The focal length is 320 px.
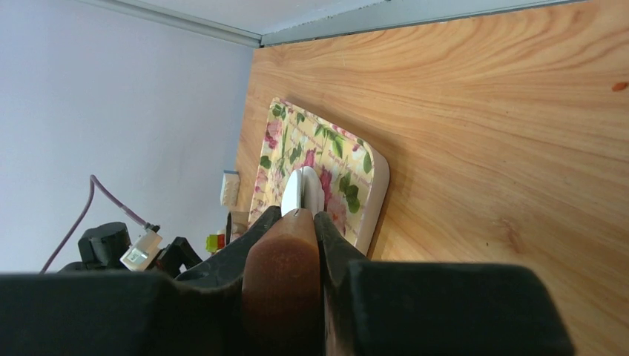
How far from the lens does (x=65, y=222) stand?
773mm

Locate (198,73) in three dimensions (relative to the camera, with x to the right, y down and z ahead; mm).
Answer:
(-270, -245, 758)

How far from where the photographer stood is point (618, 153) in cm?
9.8

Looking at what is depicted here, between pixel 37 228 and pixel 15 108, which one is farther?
pixel 37 228

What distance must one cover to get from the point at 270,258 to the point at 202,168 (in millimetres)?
817

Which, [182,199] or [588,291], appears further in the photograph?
[182,199]

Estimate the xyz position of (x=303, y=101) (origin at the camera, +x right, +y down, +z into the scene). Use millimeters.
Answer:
(-10, -88, 376)

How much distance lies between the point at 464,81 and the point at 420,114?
0.03 m

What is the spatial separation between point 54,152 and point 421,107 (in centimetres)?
83.8

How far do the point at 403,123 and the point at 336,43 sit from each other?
0.15 metres

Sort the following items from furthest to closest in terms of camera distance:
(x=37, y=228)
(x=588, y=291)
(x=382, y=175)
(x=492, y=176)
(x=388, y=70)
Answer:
(x=37, y=228), (x=388, y=70), (x=382, y=175), (x=492, y=176), (x=588, y=291)

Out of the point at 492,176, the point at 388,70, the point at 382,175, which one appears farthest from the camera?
the point at 388,70

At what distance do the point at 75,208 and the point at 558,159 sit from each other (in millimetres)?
939

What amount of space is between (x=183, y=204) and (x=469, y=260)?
823 mm

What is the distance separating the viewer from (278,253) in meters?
0.07

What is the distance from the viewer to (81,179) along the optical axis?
75.2cm

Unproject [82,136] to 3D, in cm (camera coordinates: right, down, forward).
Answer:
(-52.6, -9.1, 72.4)

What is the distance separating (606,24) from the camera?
4.13 inches

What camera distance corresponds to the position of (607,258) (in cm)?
9.8

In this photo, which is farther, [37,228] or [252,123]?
[37,228]

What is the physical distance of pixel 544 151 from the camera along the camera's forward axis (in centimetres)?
11.8

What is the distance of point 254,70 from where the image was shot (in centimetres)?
68.4

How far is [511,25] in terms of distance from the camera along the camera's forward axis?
0.14 meters
